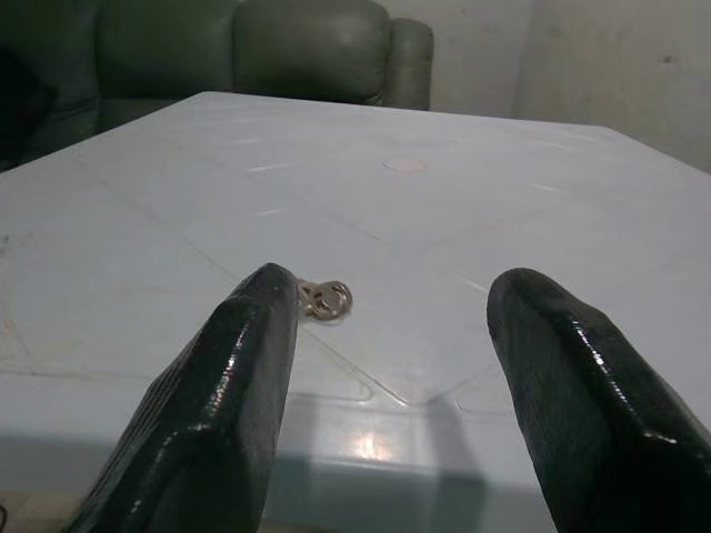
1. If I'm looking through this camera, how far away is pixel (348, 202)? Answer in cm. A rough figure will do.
I'd say 42 cm.
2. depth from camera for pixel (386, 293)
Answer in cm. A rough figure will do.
Maybe 28 cm.
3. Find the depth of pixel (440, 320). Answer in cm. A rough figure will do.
26 cm.
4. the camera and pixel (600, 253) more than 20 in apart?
No.
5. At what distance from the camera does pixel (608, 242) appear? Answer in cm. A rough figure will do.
I'd estimate 37 cm.
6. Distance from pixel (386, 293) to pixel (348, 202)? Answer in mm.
Best guess: 157 mm.
